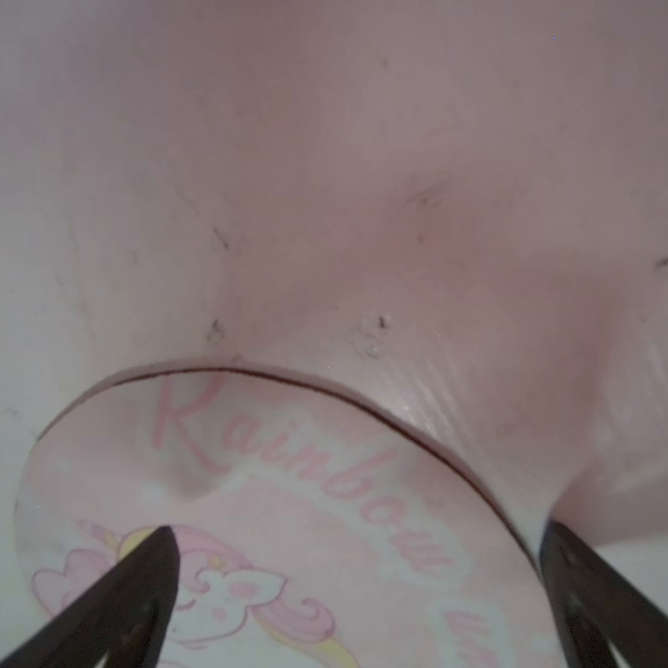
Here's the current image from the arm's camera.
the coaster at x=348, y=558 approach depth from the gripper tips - 0.7 centimeters
